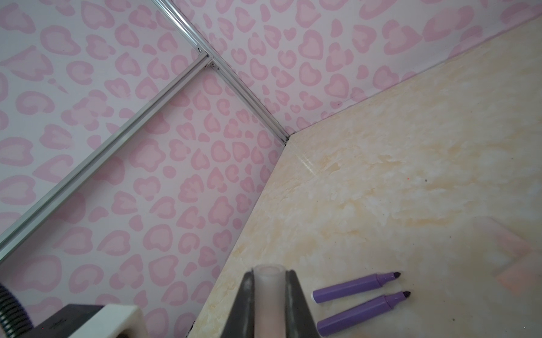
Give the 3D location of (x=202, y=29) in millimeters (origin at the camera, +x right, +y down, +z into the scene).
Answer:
(-228, -431, 665)

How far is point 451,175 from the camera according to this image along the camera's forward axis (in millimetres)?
274

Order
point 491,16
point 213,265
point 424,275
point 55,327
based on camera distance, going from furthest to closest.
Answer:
point 213,265
point 491,16
point 424,275
point 55,327

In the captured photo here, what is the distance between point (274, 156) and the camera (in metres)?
0.828

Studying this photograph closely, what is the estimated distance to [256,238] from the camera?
0.513 metres

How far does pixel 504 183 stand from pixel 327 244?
0.227m

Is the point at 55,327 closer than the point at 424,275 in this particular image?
Yes

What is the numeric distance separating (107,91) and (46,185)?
0.818 feet

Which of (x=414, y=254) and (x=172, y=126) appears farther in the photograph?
(x=172, y=126)

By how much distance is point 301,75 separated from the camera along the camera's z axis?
2.055 feet

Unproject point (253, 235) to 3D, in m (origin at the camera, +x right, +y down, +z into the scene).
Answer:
(-0.046, 0.163, 0.533)

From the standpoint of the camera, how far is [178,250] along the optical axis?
567 millimetres

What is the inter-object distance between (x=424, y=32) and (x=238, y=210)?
649 mm

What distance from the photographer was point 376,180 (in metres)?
0.357

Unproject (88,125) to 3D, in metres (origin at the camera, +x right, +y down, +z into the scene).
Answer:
(-0.450, -0.101, 0.494)

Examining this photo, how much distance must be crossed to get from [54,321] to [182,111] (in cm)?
61.4

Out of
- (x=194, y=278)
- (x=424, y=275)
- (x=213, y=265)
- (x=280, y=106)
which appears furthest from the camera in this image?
(x=280, y=106)

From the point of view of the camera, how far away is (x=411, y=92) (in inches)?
17.07

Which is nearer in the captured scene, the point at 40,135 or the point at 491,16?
the point at 491,16

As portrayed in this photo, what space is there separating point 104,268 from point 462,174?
701 millimetres

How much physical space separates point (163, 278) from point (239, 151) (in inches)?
16.54

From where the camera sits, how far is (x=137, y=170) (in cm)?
54.0

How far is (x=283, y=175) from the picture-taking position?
0.618 meters
